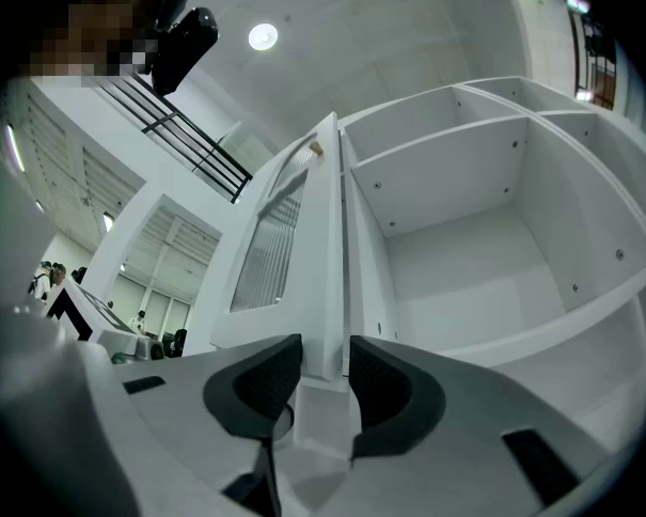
Depth-wise, the spot at (215, 146) exceeds the spot at (456, 199) by 1.60 m.
From the lens, the spot at (254, 162) is about 3.49 m away.
As the crow flies, the spot at (187, 255) to the spot at (236, 166) is 1.78 m.
The camera sees the spot at (474, 221) at a depth of 0.32 m.
